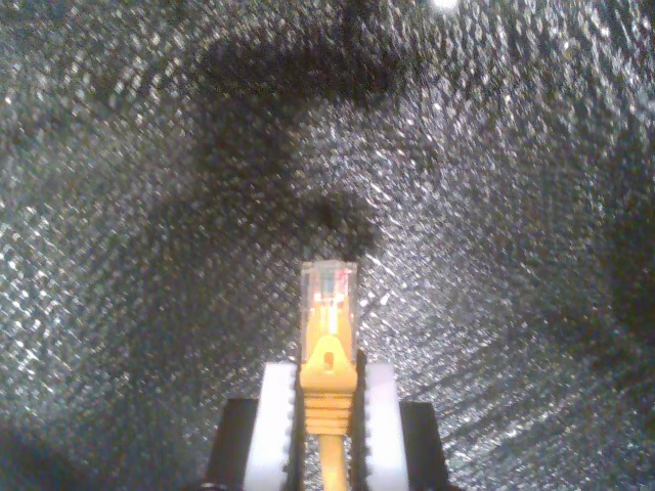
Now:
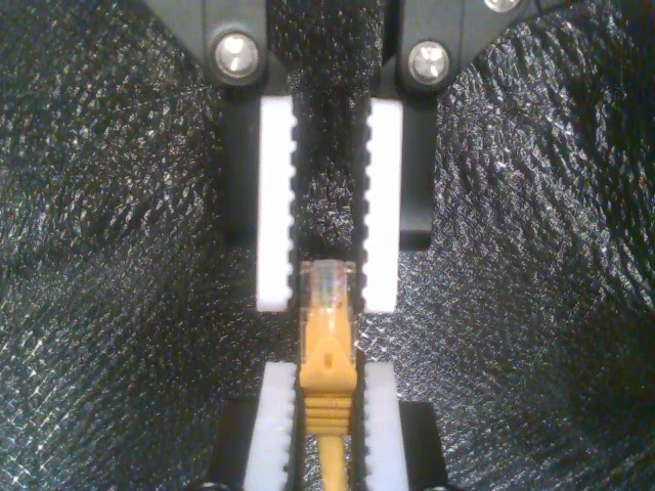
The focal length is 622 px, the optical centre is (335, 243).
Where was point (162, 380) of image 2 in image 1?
[175, 266]
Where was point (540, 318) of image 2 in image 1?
[586, 206]
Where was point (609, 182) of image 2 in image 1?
out of view
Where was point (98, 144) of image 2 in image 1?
[99, 1]
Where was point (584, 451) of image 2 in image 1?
[626, 350]
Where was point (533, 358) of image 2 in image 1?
[576, 251]
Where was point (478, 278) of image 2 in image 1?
[521, 163]
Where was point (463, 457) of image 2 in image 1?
[496, 353]
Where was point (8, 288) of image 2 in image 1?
[5, 163]
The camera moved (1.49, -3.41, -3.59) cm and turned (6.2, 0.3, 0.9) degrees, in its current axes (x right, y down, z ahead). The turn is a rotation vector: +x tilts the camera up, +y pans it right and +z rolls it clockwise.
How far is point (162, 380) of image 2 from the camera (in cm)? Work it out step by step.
Match in image 1: (175, 266)
Lens distortion: small
Without the rotation = (175, 266) rotated by (-6.2, -0.3, -0.9) degrees = (171, 337)
Shift in y = 337 - 380 = -43 px
Pixels from centre = 337 - 243 = 94 px
Depth = (focal length * move down - pixels from centre * move ahead) / shift = (622 * (-3.41) - 94 * (-3.59)) / (-43) = (-2121.02 - (-337.46)) / (-43) = -1783.56 / (-43) = 41.5 cm
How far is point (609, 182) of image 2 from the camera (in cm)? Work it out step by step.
Match in image 1: out of view, so can't triangulate
Depth by eye: about 43.7 cm
